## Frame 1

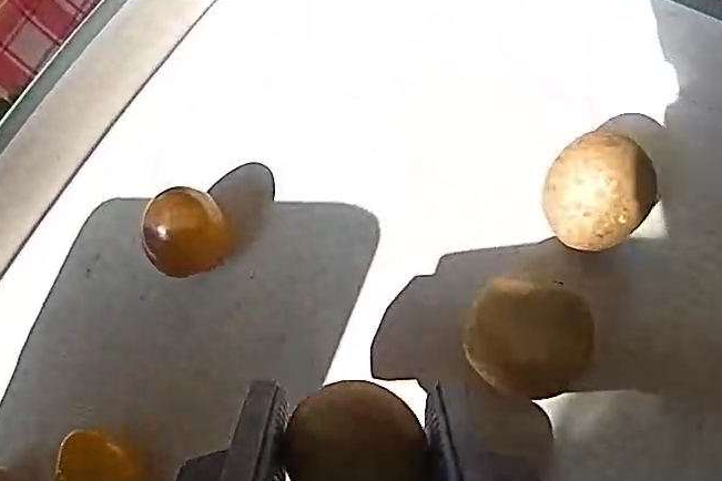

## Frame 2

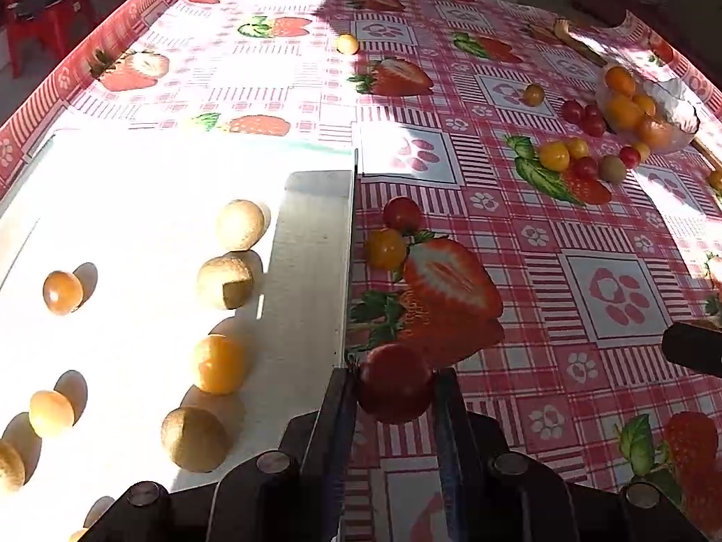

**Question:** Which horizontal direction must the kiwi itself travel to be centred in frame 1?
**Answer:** Left

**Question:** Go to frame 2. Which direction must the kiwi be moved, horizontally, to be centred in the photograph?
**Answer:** Right

